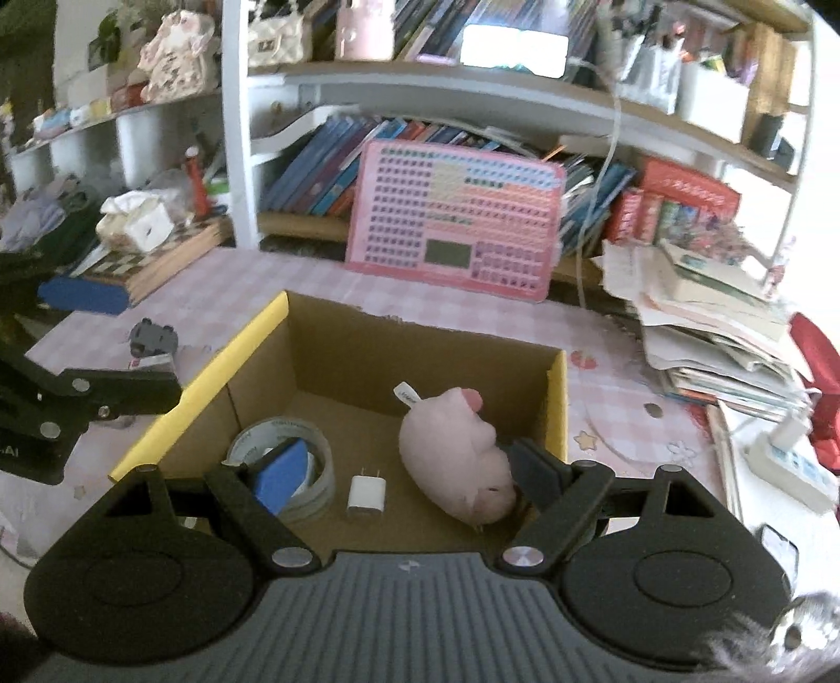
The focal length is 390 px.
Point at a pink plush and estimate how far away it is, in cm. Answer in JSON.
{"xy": [450, 454], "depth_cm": 27.1}
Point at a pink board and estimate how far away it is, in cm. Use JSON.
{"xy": [439, 214], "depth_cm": 56.9}
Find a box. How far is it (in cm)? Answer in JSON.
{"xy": [325, 363], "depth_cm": 35.7}
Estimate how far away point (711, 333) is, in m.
0.37
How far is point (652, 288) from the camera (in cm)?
44.4
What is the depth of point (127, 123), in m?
0.64
